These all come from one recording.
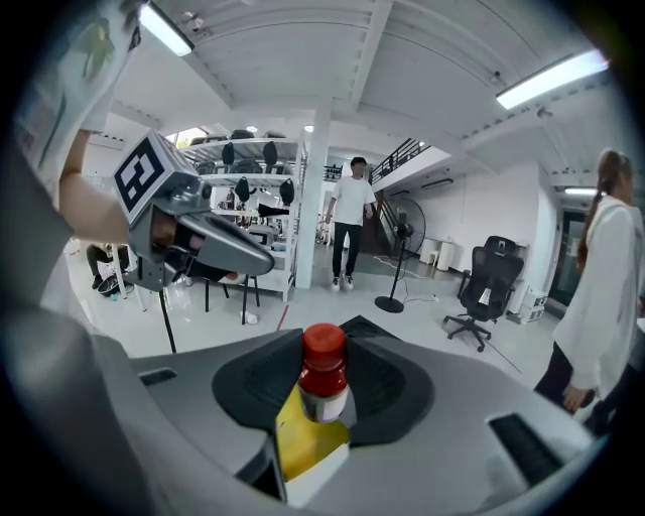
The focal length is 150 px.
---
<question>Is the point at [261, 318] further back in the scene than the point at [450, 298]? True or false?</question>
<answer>False.</answer>
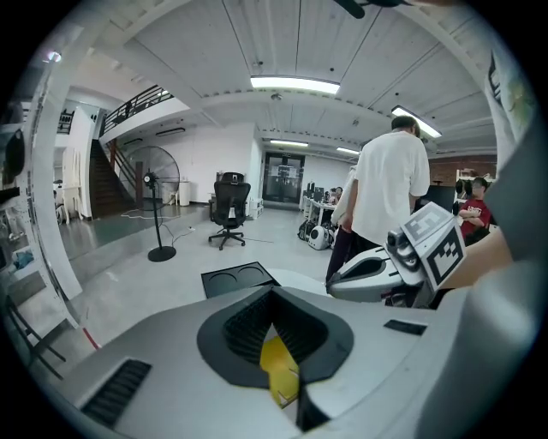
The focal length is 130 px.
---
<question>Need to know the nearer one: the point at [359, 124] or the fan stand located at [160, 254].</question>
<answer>The fan stand located at [160, 254].</answer>
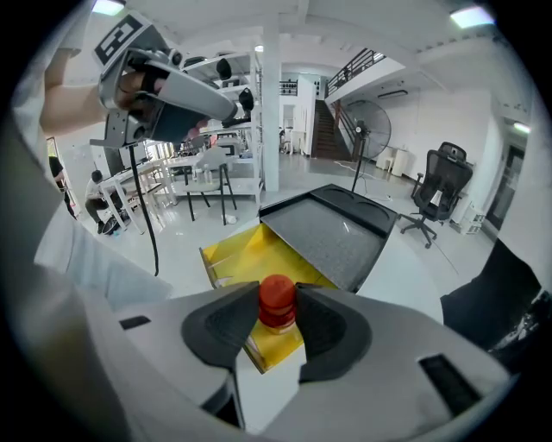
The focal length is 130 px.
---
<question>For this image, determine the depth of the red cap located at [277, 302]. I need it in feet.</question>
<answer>0.3 feet.</answer>
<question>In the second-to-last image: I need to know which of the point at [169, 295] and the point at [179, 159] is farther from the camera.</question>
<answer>The point at [179, 159].</answer>
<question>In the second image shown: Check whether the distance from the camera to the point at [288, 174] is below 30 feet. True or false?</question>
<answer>True.</answer>
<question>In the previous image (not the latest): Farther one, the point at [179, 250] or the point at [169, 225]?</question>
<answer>The point at [169, 225].</answer>
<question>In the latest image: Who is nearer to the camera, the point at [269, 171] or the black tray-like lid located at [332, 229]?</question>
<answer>The black tray-like lid located at [332, 229].</answer>
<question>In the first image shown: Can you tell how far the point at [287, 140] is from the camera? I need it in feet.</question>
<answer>4.6 feet.</answer>
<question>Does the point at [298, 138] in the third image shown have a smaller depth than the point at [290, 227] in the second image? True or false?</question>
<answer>False.</answer>
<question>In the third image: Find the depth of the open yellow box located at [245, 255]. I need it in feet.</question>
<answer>0.8 feet.</answer>
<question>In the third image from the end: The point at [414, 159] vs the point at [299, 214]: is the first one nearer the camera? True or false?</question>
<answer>False.</answer>
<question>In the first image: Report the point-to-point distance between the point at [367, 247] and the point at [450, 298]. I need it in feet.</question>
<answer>8.5 feet.</answer>
